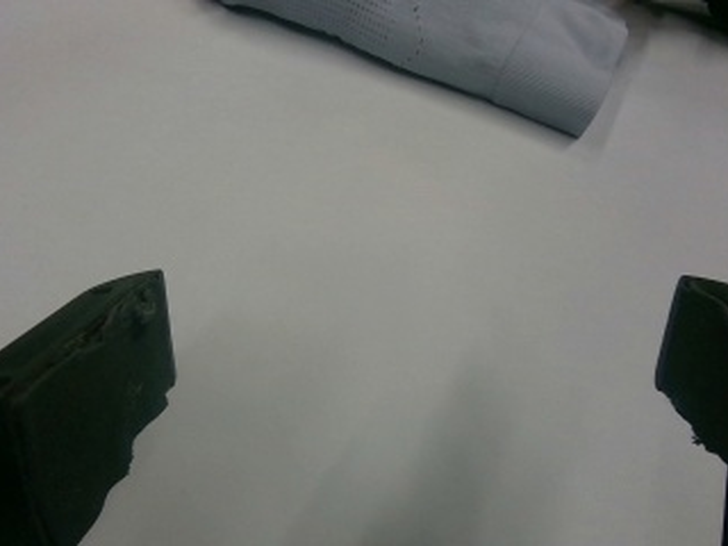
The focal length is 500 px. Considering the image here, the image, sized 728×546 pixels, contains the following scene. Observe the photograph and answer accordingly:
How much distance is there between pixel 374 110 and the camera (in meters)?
0.27

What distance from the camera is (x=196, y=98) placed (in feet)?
0.86

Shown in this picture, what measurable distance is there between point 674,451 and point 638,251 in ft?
0.31

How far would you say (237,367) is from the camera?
16.8cm

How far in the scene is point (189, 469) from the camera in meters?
0.15

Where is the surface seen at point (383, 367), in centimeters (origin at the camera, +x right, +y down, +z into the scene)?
(0.7, 3.3, 17.3)

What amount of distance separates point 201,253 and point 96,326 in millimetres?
129

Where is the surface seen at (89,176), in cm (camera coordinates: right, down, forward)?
(-12.1, -4.3, 21.9)

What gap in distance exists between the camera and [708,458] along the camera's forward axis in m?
0.16

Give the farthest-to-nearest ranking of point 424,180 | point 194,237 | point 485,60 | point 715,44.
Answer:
point 715,44, point 485,60, point 424,180, point 194,237

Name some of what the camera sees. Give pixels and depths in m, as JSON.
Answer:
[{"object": "cloth", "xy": [478, 39], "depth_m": 0.274}]

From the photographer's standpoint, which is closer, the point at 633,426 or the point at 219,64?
the point at 633,426

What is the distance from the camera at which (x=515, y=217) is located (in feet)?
0.75

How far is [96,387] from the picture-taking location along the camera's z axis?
7.0cm

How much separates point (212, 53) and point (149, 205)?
0.13 metres

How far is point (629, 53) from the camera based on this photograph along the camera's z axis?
351 mm

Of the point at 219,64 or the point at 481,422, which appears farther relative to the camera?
the point at 219,64

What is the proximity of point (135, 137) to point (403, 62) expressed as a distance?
0.16m
